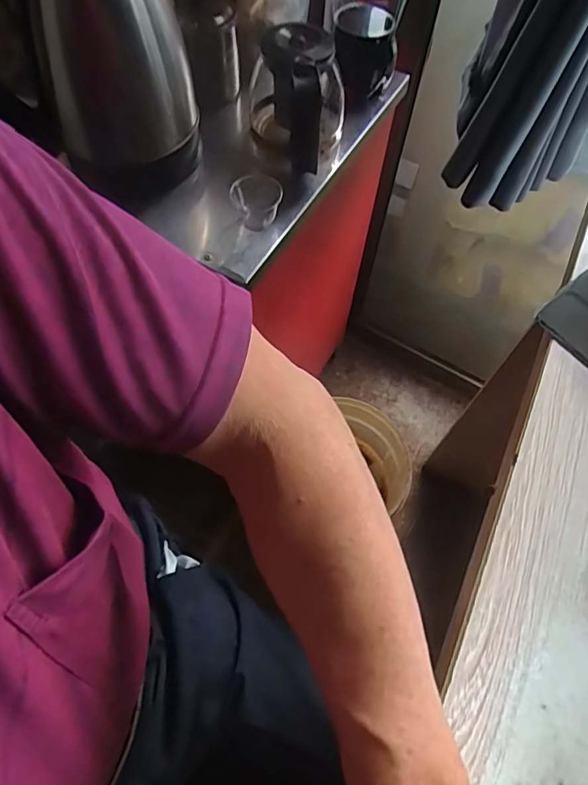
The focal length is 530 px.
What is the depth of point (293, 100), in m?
0.512
